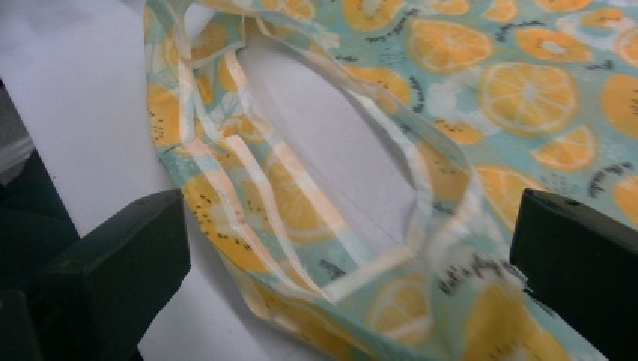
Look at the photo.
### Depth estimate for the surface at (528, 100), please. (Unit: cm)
Depth: 17.5 centimetres.

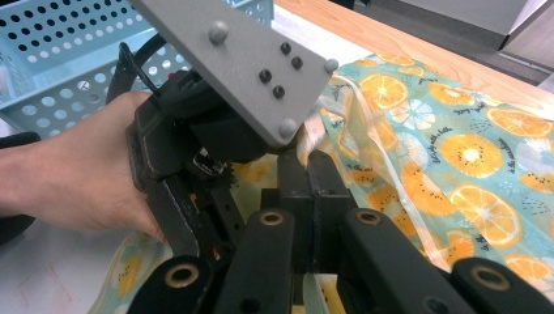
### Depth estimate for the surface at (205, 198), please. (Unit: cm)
Depth: 13.5 centimetres.

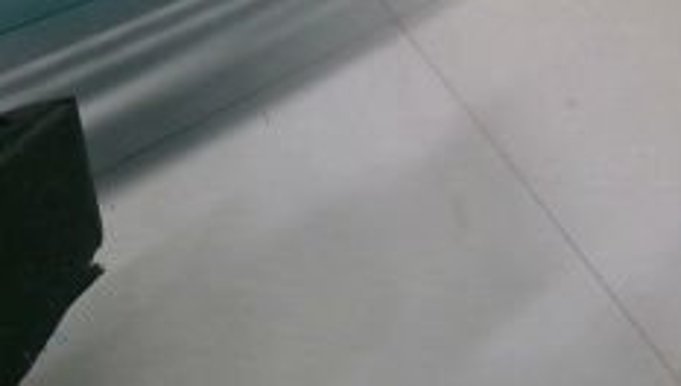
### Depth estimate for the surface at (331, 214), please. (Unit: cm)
Depth: 13.4 centimetres.

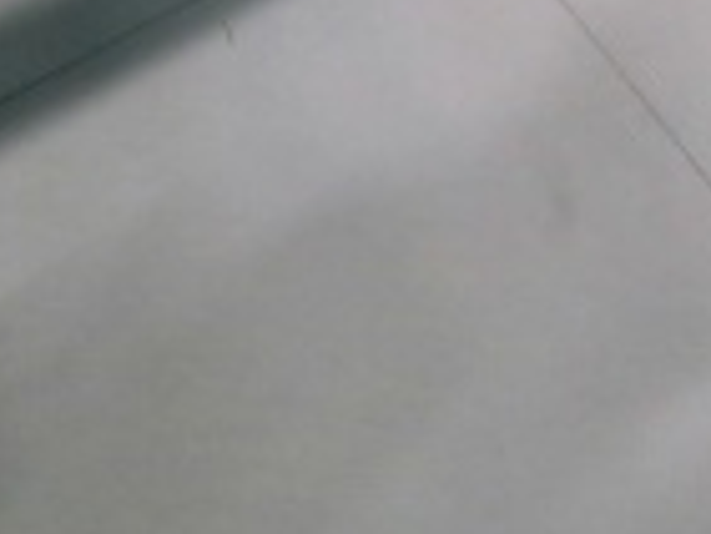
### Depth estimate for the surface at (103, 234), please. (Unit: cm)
Depth: 13.0 centimetres.

